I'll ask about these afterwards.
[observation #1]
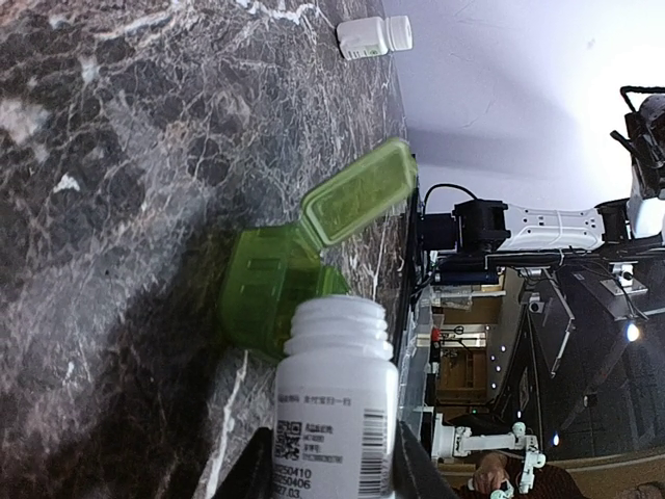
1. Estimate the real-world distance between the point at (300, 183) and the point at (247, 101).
approx. 2.0in
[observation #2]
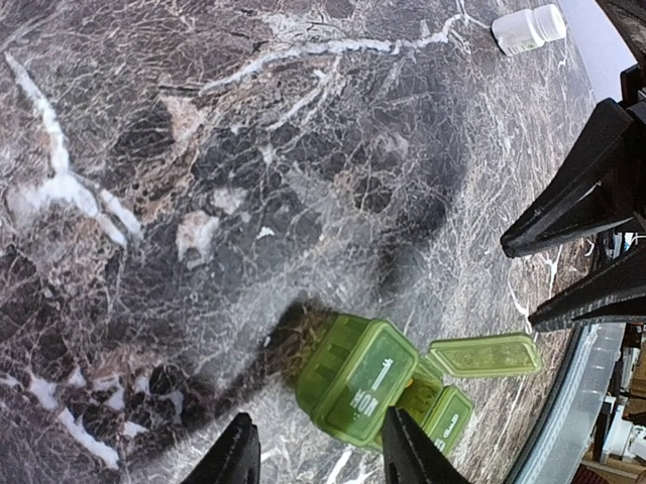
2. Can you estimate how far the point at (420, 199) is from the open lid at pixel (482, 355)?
approx. 2.9in
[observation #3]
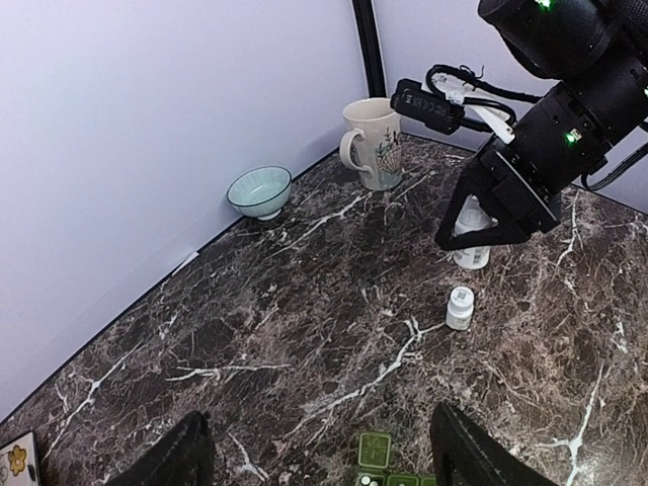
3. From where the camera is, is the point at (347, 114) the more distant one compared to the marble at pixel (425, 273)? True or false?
true
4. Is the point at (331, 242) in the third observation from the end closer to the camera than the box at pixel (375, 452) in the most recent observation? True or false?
true
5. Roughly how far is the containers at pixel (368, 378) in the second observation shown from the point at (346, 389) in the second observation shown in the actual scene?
approx. 0.3in
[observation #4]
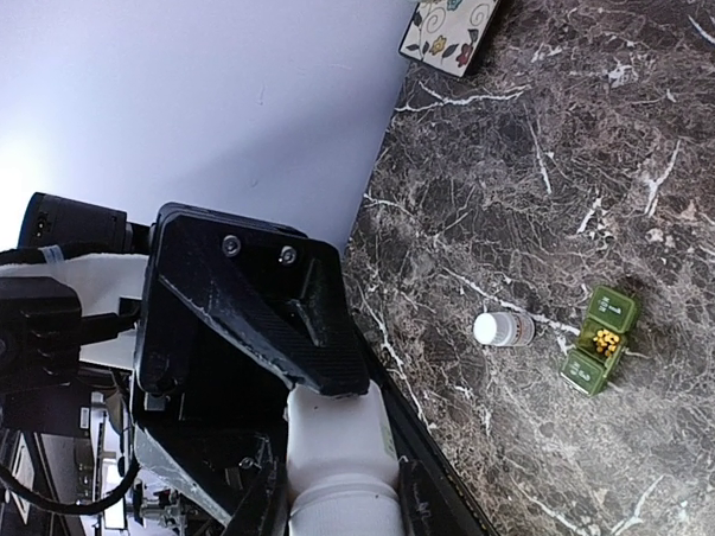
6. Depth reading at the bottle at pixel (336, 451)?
approx. 3.3in
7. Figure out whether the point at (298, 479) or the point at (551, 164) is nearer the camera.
the point at (298, 479)
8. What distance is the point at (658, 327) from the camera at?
approx. 10.2in
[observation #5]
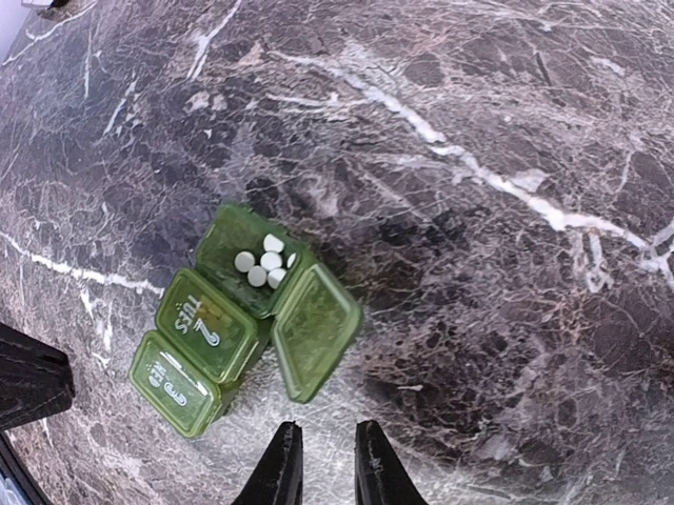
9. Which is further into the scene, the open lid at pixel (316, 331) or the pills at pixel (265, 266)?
the pills
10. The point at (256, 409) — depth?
approx. 5.4in
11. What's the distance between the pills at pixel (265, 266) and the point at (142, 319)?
approx. 3.1in
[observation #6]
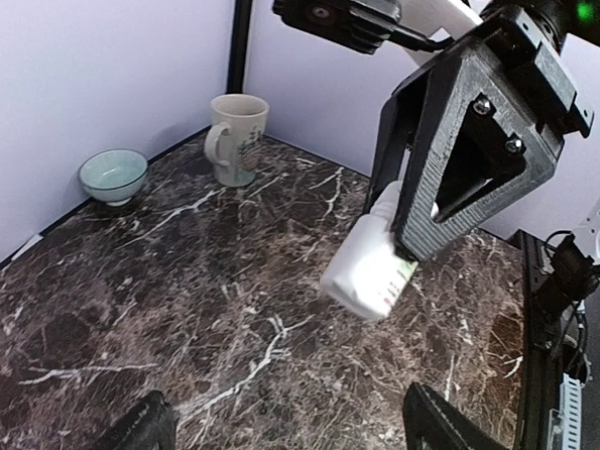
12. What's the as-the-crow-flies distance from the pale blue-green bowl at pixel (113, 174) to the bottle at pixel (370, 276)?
approx. 20.4in
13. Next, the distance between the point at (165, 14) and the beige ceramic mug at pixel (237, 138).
approx. 10.7in
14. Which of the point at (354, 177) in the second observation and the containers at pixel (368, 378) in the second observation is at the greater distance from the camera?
the point at (354, 177) in the second observation
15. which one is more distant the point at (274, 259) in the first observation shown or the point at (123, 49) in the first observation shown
the point at (274, 259) in the first observation shown
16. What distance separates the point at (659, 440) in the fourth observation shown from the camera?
approx. 9.4in
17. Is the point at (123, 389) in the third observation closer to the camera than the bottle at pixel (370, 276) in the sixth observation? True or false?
false
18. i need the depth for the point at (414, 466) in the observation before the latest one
approx. 4.5in
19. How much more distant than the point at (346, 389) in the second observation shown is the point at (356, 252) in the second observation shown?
approx. 1.2in
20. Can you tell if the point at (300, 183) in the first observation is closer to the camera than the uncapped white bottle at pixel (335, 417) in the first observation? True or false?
false
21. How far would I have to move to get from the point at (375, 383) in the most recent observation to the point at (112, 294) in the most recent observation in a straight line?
approx. 13.2in
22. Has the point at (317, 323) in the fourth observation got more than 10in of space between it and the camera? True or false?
false
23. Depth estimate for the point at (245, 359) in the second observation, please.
approx. 4.2in
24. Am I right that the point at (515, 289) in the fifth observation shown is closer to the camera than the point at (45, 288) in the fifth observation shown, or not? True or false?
true
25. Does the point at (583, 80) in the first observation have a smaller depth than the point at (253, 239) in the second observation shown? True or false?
false
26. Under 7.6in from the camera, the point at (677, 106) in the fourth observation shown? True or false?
false
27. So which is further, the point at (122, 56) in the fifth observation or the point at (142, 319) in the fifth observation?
the point at (122, 56) in the fifth observation
